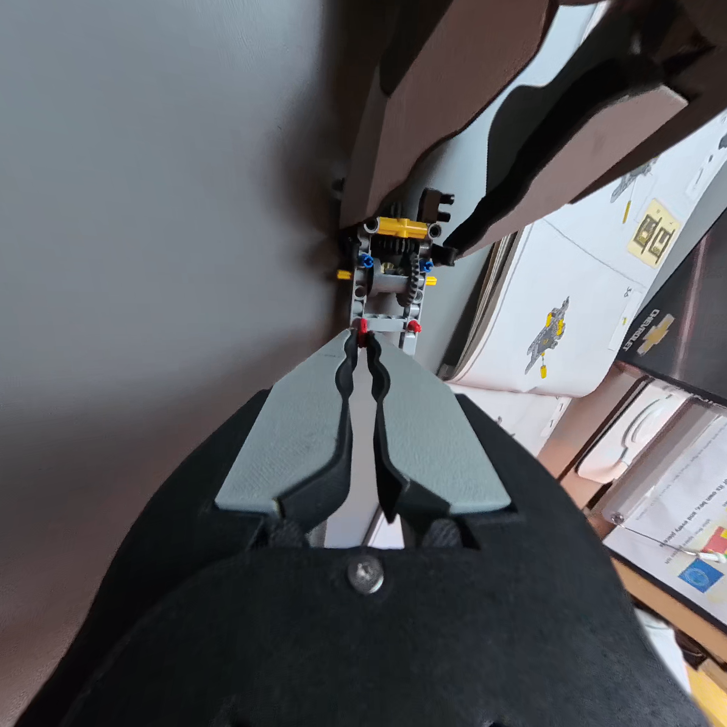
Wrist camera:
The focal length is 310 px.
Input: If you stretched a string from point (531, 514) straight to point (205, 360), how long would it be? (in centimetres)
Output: About 14.9 centimetres.
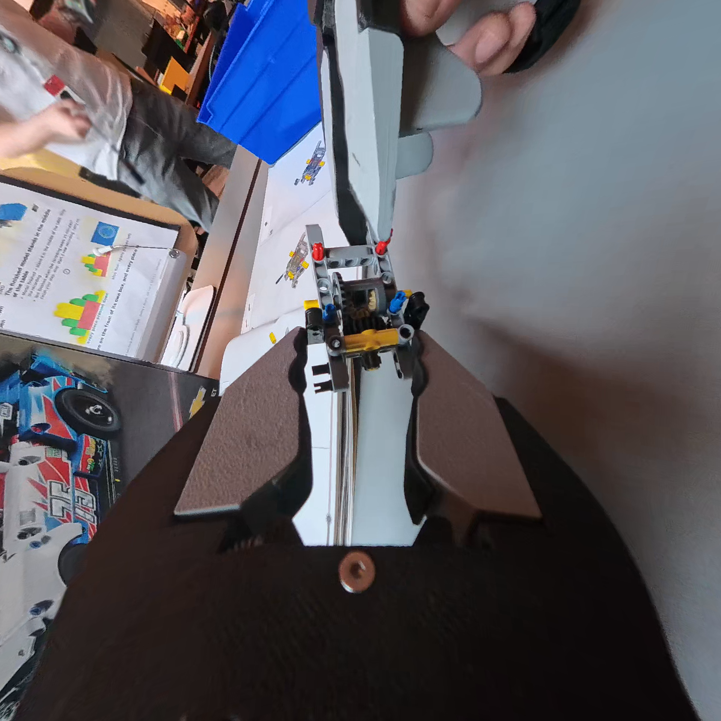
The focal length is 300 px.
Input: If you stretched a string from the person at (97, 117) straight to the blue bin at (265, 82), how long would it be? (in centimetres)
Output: About 115.9 centimetres.
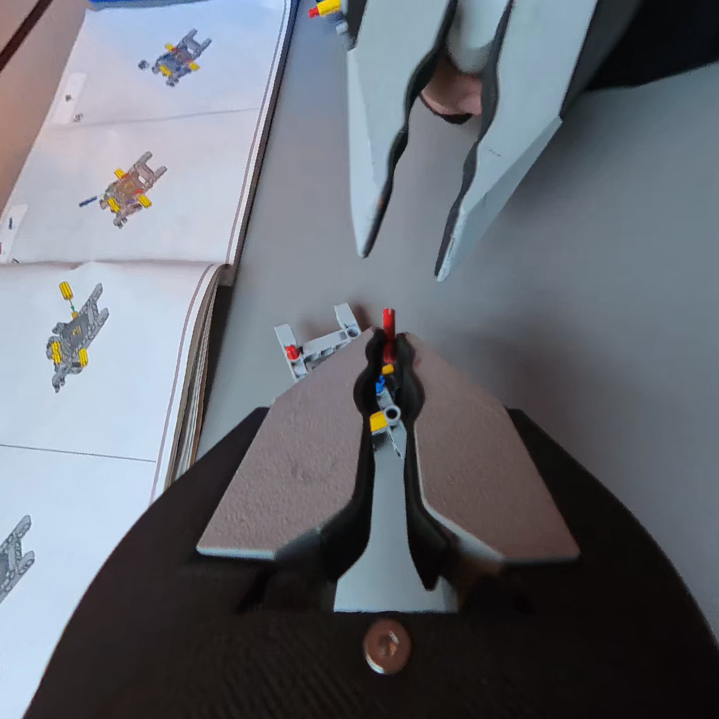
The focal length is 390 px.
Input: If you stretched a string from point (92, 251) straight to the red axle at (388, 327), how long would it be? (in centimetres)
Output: About 23.8 centimetres.
